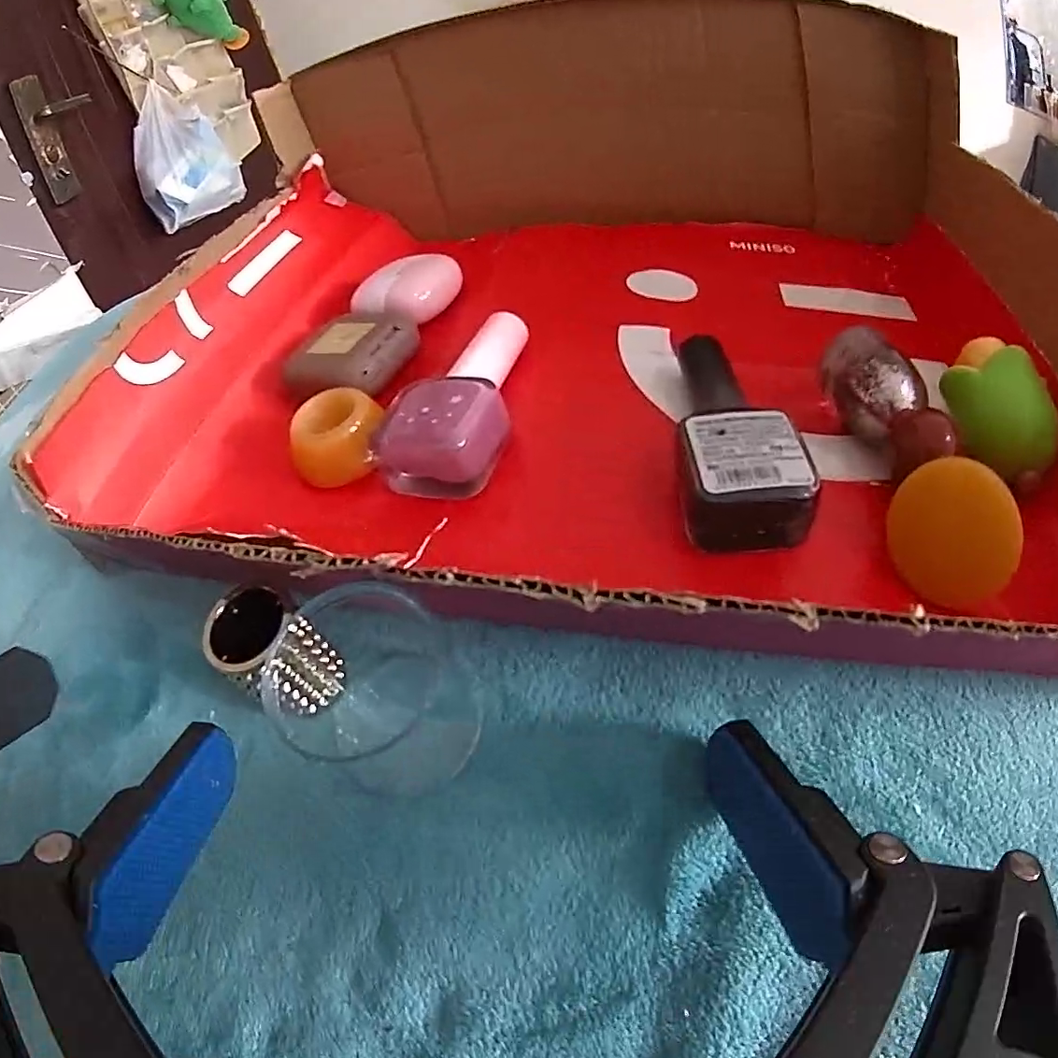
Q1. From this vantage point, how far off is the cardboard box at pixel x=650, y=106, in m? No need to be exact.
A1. Roughly 0.21 m

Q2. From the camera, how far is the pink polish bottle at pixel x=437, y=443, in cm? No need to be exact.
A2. Roughly 16 cm

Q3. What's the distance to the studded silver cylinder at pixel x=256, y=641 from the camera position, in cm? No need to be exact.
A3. Roughly 13 cm

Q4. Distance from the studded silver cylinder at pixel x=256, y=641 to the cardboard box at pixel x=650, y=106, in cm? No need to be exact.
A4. Roughly 30 cm

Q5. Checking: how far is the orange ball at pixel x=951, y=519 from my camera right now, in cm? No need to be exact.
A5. Roughly 10 cm

